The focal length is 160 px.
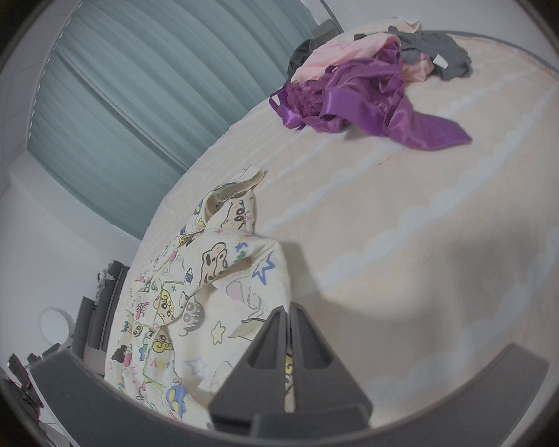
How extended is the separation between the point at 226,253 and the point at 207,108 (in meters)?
1.50

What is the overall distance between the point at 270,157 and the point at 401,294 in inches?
10.03

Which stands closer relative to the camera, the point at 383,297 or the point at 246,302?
the point at 383,297

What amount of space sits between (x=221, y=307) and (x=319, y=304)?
0.282ft

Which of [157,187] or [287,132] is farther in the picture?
[157,187]

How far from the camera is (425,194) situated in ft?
0.28

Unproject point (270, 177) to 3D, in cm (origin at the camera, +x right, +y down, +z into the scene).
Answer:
(-1.3, -6.5, 22.1)

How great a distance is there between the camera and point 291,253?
5.12 inches

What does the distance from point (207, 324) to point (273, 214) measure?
12.8 centimetres

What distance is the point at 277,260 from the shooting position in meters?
0.11

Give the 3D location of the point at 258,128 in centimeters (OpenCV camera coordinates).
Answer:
(-6.4, -28.5, 44.2)

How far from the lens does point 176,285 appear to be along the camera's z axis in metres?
0.16

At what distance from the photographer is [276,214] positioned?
0.554ft

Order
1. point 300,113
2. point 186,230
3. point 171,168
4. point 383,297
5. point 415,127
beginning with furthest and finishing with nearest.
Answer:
point 171,168, point 186,230, point 300,113, point 415,127, point 383,297

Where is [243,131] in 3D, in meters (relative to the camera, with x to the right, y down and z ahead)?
(-0.141, -0.355, 0.567)

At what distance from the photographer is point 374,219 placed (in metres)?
0.10

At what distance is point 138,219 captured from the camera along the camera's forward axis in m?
1.74

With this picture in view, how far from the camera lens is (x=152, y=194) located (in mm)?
1546

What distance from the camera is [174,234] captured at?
382mm

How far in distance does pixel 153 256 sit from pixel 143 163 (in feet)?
4.83

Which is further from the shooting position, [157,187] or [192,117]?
[157,187]

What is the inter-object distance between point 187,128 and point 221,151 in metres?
0.98

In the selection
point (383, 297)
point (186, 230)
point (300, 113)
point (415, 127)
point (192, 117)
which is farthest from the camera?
point (192, 117)
